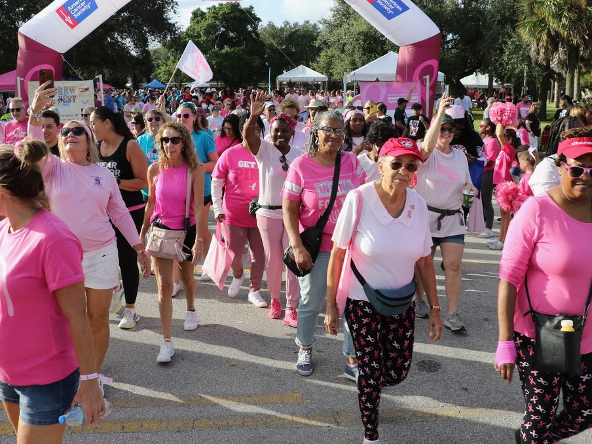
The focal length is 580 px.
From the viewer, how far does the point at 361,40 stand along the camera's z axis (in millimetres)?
36880

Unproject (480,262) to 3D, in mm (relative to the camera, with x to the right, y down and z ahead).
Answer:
(2286, 498, 7283)

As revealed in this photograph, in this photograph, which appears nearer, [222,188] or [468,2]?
[222,188]

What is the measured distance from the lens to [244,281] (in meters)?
6.69

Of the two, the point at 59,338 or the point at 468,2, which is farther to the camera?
the point at 468,2

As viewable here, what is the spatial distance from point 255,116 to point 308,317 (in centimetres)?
187

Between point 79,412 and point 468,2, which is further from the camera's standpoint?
point 468,2

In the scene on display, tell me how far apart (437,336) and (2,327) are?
2.32m

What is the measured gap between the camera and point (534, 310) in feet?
9.25

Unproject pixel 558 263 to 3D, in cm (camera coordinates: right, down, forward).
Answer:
(120, 19, 269)

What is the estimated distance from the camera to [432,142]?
4.72m

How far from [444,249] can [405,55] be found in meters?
9.63

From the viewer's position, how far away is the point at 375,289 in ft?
10.6

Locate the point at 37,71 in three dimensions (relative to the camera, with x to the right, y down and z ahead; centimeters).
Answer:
(-563, -327, 1238)

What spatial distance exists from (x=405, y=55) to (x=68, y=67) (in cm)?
2549

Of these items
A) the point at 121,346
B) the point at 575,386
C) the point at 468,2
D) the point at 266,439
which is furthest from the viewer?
the point at 468,2

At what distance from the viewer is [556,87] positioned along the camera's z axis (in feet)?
129

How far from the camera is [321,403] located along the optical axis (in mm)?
3976

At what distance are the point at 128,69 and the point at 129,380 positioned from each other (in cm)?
3420

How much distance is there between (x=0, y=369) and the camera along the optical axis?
233 cm

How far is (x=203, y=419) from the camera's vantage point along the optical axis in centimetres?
374

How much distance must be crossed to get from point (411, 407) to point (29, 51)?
11756 mm

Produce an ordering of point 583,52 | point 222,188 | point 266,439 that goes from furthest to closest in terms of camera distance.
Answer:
point 583,52
point 222,188
point 266,439
